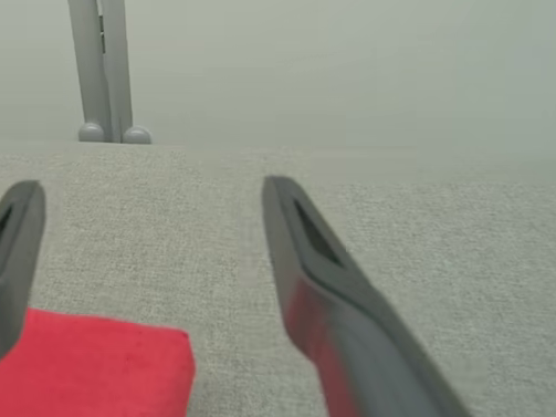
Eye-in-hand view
- need distance point [196, 166] to point [385, 118]
[A] 42.1 centimetres
[B] 68.0 centimetres
- A
- need distance point [494, 383] to point [531, 414]
[A] 1.8 centimetres
[B] 3.4 centimetres
- A
- need distance point [410, 18] to point [65, 272]
[A] 27.9 centimetres
[B] 115.1 centimetres
[C] 233.7 centimetres
[D] 56.7 centimetres
- D
- I'd like the distance from the camera to point [196, 166].
[A] 43.0 centimetres
[B] 27.0 centimetres
- A
- Checking: how far is point [385, 118] from my camera right now?
[A] 78.8 centimetres
[B] 134.3 centimetres
- A
